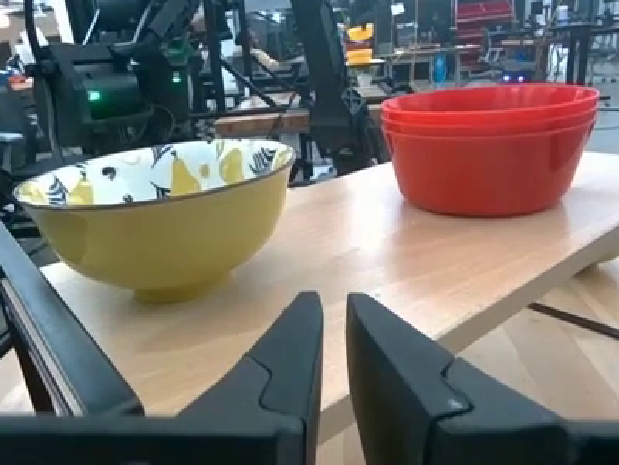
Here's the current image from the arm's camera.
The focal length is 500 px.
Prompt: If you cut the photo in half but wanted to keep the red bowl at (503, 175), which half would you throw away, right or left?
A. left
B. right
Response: A.

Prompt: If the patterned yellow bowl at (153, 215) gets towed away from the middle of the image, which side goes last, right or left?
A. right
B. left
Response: A.

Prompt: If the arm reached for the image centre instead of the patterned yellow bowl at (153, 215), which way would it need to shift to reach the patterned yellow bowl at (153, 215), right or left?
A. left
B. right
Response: A.

